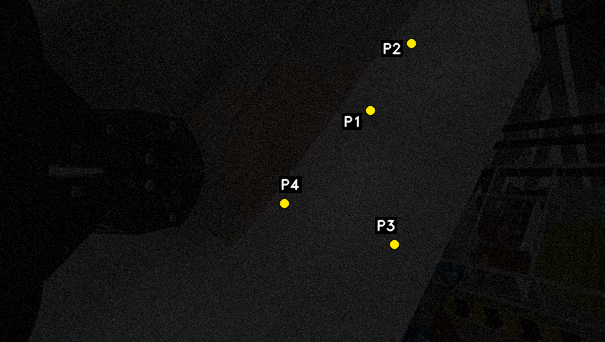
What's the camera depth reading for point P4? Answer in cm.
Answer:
I'd estimate 31.2 cm.
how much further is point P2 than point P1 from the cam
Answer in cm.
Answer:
Depth difference is 6.6 cm.
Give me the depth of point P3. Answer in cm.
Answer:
That's 42.1 cm.
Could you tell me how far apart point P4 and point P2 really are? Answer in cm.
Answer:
approx 32.9 cm
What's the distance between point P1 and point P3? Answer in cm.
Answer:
18.4 cm or so.
